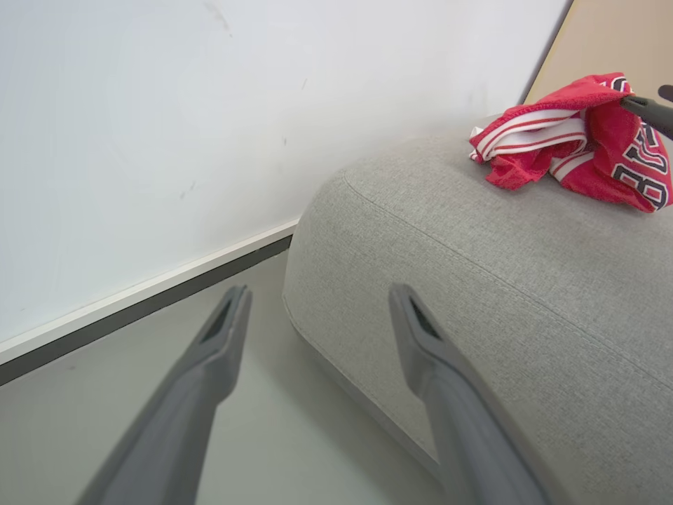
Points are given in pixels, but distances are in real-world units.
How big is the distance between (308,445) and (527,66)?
4.287 feet

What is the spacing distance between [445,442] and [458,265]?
26.5cm

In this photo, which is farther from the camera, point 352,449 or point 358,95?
point 358,95

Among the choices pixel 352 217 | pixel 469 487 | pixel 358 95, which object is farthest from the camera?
pixel 358 95

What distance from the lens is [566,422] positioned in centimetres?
27.2

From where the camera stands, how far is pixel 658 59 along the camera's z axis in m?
0.957

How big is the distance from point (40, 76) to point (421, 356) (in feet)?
1.424

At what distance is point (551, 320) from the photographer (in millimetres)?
283

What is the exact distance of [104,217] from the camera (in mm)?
434

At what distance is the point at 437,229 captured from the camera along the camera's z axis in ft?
1.110

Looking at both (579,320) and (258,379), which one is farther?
(258,379)

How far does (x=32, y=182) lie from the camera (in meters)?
0.351

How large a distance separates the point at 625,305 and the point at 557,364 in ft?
0.243

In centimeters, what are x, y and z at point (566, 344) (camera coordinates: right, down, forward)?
(18.1, 7.2, 27.5)

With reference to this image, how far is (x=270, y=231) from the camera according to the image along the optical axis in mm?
723

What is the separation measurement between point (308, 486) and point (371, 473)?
9.1 centimetres

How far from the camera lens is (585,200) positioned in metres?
0.372

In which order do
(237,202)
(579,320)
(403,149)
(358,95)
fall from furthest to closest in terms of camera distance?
(358,95) → (237,202) → (403,149) → (579,320)

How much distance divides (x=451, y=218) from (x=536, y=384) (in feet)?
0.529

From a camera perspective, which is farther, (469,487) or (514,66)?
(514,66)

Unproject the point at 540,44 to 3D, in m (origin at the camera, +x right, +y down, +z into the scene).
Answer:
(0.648, -0.663, 1.133)

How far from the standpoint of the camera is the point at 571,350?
27.3 centimetres

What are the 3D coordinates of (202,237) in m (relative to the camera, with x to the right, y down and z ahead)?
(-0.234, -0.027, 0.585)
